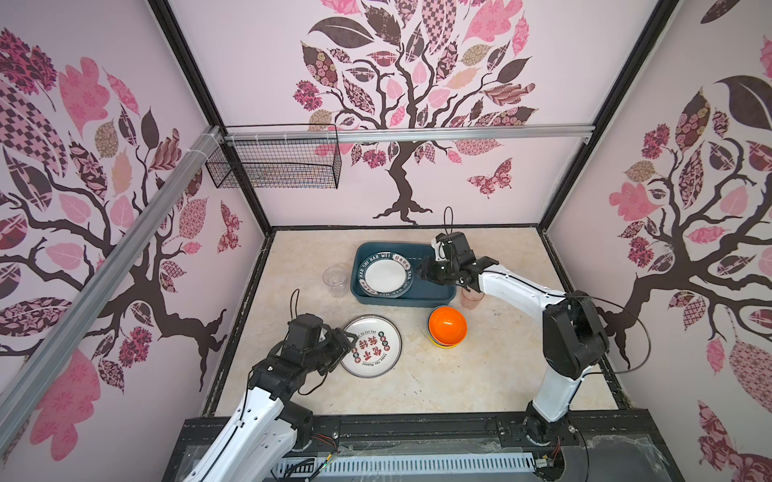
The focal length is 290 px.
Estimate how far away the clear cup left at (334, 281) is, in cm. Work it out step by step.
Actual span ~ 11.2 cm
Edge pixels: (334, 265), (334, 297)
Span in the image = 297 - 265 = 32 px
Distance = focal length * actual span / span in the image = 290 * 11.2 / 32 = 101.5 cm
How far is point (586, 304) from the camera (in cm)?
50.2
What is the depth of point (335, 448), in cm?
73.0
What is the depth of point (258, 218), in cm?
119.2
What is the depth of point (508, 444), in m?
0.74
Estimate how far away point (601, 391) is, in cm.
83.1
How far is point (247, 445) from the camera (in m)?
0.47
